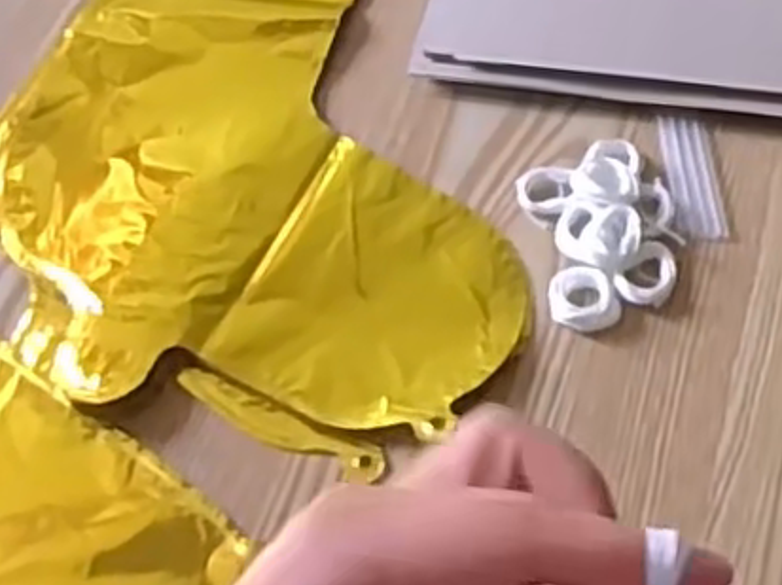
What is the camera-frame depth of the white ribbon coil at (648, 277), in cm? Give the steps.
Edge pixels: (651, 240), (651, 307)
True size across the line of sight ≈ 2.7 cm
Apparent size = 307 - 240 = 67 px
Focal length ≈ 1240 px
Distance from the camera = focal length · true size / apparent size = 1240 · 2.7 / 67 = 50.0 cm
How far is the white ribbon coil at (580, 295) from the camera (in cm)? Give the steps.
Edge pixels: (547, 302), (621, 302)
True size across the line of sight ≈ 3.0 cm
Apparent size = 621 - 547 = 74 px
Distance from the camera = focal length · true size / apparent size = 1240 · 3.0 / 74 = 50.3 cm
